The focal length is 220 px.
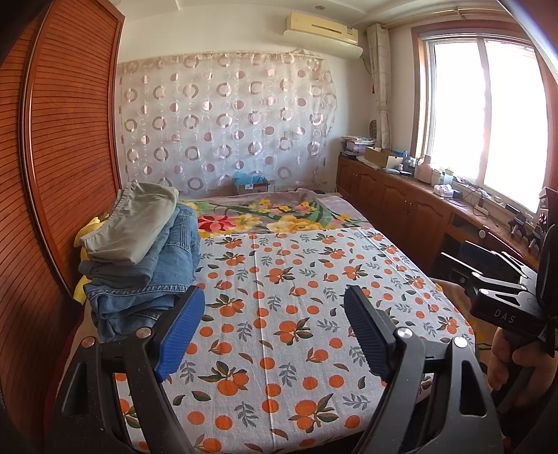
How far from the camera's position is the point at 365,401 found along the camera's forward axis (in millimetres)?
201

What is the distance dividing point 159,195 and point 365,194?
1935 millimetres

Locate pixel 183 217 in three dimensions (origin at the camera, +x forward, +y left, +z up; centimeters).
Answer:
(39.8, 17.9, 3.5)

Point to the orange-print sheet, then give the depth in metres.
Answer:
(296, 314), 0.344 metres

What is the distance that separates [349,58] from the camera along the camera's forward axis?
1717 mm

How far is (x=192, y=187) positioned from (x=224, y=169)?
0.370 meters

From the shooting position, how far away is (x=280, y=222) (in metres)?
1.206

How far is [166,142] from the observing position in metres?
1.771

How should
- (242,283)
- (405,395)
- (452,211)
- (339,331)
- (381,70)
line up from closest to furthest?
(405,395) → (339,331) → (242,283) → (452,211) → (381,70)

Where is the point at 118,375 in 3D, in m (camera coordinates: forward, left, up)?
(0.200, 0.225, -0.203)

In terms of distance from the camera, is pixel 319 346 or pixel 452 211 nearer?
pixel 319 346

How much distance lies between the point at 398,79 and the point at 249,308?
8.098 ft

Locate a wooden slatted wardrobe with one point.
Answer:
(63, 156)

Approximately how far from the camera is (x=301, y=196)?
1.580 meters

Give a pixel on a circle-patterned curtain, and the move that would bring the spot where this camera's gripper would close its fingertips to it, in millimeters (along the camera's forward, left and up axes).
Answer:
[224,122], offset (1707, 481, 1117)

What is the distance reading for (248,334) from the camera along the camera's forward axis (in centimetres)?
30.4

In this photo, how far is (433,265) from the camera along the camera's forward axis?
1.237 meters

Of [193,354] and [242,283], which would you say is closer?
[193,354]

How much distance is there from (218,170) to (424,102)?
217.8 centimetres

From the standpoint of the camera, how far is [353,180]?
6.807ft
